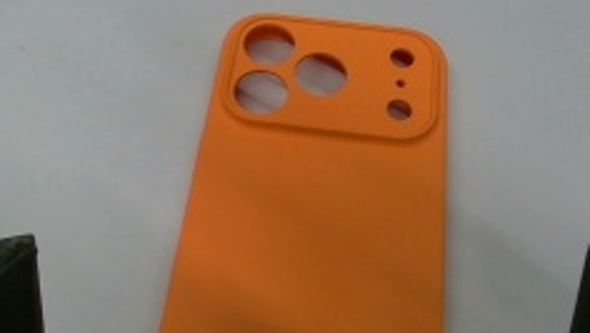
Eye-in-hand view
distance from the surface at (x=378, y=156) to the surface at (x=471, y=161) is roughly 0.034 m
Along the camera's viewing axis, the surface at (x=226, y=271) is 0.150 m out.
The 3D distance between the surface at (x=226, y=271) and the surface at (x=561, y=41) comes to 0.145 m.
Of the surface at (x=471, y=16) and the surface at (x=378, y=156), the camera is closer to the surface at (x=378, y=156).
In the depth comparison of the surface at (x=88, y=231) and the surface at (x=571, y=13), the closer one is the surface at (x=88, y=231).
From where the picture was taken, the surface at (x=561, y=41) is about 0.205 m away.
